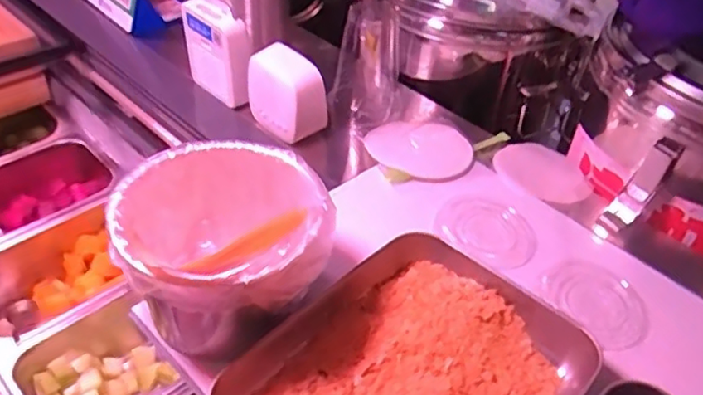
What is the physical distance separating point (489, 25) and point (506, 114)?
13.2cm

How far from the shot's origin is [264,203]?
53.1 cm

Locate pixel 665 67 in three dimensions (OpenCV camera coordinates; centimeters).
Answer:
(32.9, -13.6, 66.1)

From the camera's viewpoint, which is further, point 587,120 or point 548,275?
point 587,120

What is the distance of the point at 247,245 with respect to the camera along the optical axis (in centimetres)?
45.8

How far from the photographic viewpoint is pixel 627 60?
0.728 metres

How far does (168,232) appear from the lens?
1.745ft

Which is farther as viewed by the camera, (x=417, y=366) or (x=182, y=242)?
(x=182, y=242)

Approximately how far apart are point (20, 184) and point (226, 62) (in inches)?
15.73

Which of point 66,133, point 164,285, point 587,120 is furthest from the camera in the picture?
point 66,133

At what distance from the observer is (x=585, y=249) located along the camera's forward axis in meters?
0.606

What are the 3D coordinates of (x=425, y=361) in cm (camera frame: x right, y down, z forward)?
(5.8, 12.8, 49.3)

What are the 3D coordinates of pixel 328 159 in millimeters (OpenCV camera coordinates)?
(-27, -45, 747)

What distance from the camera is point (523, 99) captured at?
34.01 inches

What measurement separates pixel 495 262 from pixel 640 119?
263 mm

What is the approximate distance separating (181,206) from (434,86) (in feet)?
1.530

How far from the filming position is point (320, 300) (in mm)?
508

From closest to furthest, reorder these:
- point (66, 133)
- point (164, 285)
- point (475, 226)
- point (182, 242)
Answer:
point (164, 285)
point (182, 242)
point (475, 226)
point (66, 133)

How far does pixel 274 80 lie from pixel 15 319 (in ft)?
1.462

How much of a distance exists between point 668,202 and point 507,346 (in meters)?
0.288

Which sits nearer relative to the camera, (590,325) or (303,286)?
(303,286)

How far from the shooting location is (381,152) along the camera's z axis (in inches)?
29.09

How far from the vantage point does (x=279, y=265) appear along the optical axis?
0.438 metres
